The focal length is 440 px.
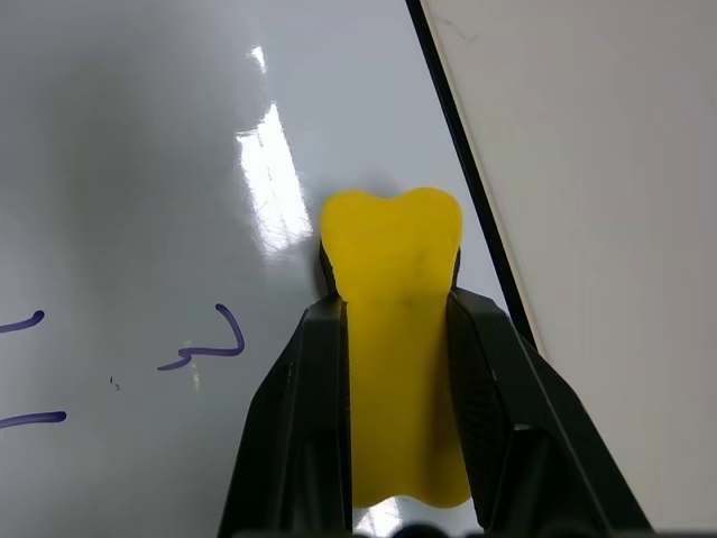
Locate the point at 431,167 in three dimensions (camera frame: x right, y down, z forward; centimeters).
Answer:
(2.0, -2.8, 12.2)

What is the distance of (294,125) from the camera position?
0.121 m

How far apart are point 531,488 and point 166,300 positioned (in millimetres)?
89

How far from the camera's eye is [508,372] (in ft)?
0.225

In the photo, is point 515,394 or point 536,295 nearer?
point 515,394

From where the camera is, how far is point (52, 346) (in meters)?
0.104

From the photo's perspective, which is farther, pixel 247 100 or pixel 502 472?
pixel 247 100

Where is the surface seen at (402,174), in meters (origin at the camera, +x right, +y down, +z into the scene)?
(0.012, -0.026, 0.121)

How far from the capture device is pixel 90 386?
103mm

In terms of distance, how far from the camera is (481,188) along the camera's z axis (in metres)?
0.124

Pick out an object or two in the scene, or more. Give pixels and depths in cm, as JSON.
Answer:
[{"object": "eraser", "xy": [395, 336], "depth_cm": 9.3}]

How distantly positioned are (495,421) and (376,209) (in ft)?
0.175

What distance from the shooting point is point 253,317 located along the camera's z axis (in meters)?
0.111

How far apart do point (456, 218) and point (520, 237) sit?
0.101ft

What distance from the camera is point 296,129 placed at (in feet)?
0.395

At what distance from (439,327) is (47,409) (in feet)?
0.303

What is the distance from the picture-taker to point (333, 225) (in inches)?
3.93
